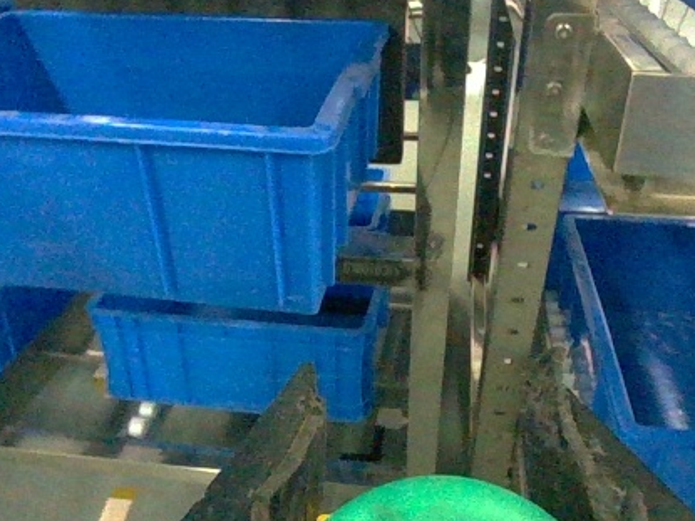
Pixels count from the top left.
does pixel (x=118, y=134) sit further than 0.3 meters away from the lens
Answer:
Yes.
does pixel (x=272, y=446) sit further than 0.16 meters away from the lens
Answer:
No.
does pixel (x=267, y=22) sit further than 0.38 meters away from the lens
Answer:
Yes.
